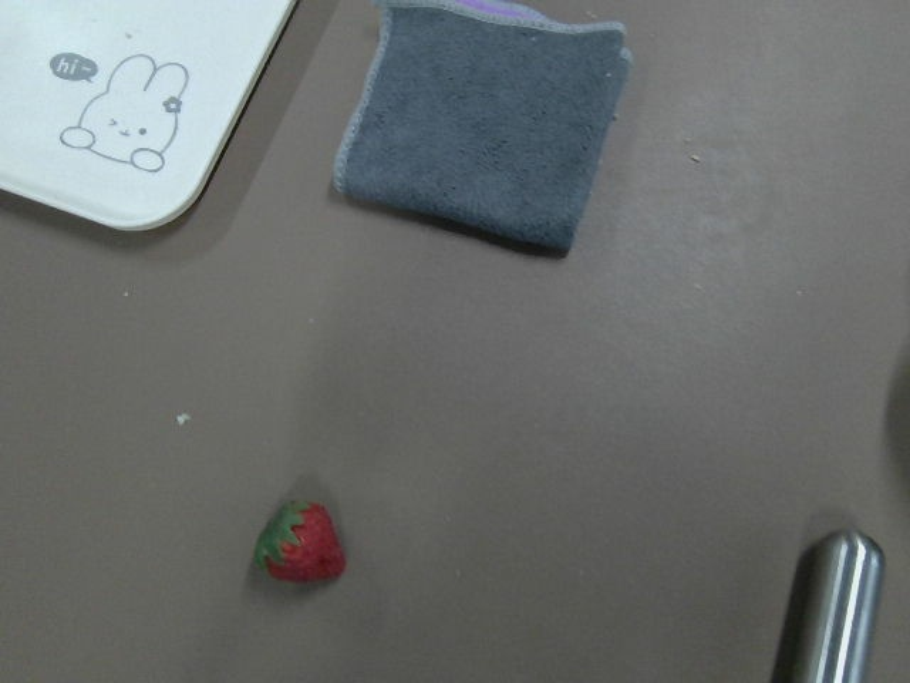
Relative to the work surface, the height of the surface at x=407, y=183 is 1.5 cm.
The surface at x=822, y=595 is 1.6 cm above the work surface.
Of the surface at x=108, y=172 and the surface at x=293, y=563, the surface at x=293, y=563 is higher.
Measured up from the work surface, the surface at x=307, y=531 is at 2.1 cm.
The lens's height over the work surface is 29.5 cm.
